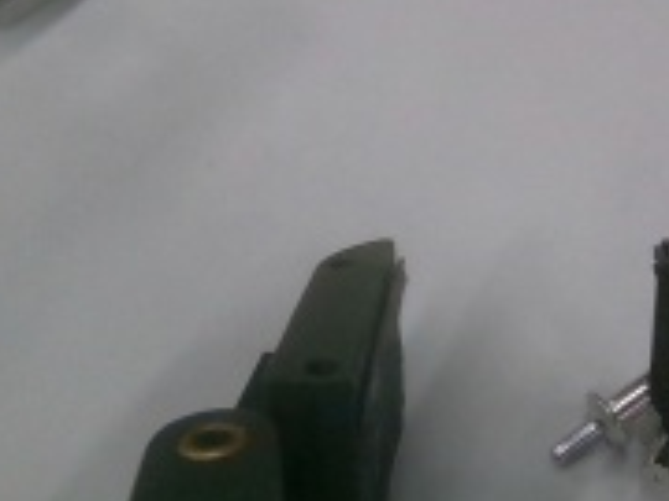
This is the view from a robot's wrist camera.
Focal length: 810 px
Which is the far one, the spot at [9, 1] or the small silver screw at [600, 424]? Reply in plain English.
The spot at [9, 1] sits farther back.
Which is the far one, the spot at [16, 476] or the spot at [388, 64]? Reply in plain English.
The spot at [388, 64] sits farther back.
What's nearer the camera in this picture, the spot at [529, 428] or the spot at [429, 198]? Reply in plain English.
That would be the spot at [529, 428].
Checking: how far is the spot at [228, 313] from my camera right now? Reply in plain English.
4.9 inches from the camera.
